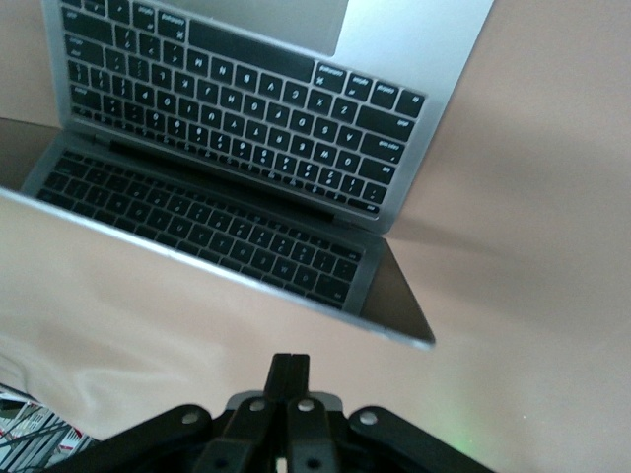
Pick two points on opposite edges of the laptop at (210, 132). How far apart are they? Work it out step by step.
Real size ≈ 30.7 cm
Edge pixels: (57, 106), (418, 167)
Size in the image = √((418 − 57)² + (167 − 106)²) = 366 px
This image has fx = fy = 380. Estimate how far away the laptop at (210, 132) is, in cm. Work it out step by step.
Depth = focal length × real size ÷ size in the image = 380 × 30.7 ÷ 366 = 31.9 cm
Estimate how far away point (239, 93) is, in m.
0.285
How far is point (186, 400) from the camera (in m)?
0.536
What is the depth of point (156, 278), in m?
0.418
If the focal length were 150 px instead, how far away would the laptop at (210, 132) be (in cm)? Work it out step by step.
Depth = focal length × real size ÷ size in the image = 150 × 30.7 ÷ 366 = 12.6 cm
